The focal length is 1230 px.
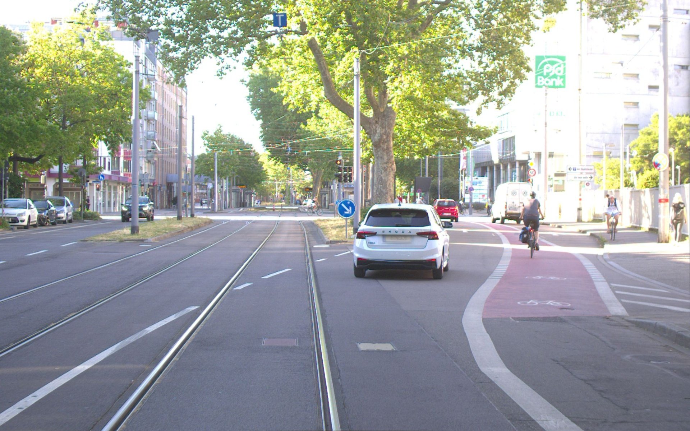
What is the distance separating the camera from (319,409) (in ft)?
29.3

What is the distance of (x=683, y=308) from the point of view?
18.3 metres

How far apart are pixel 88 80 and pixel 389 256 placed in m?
57.4

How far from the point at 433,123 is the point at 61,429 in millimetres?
52612

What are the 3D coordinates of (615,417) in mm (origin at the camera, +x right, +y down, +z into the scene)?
(1987, 1492, 8966)

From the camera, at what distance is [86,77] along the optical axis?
79391 millimetres

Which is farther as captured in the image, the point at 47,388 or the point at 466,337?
the point at 466,337

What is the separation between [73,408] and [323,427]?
1.92 metres

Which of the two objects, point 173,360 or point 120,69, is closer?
point 173,360

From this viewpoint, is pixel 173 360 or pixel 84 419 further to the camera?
pixel 173 360

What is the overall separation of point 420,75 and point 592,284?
23.5 metres

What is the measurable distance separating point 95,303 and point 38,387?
7895mm

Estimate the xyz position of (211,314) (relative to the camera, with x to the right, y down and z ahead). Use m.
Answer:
(-1.73, 1.35, 16.21)

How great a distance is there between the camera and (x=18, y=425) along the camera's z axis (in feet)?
27.0

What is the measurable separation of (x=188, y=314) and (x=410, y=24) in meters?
35.0

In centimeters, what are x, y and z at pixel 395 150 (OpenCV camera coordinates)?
(230, -265, 5394)

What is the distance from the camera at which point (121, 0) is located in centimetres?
5375

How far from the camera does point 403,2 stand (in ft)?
187

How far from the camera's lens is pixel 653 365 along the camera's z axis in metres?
11.7

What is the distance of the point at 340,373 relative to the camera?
35.9 feet

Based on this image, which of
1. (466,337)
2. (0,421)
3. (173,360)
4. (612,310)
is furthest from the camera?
(612,310)

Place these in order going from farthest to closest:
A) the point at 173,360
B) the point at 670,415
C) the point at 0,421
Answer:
the point at 173,360 → the point at 670,415 → the point at 0,421

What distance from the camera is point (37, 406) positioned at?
29.5ft
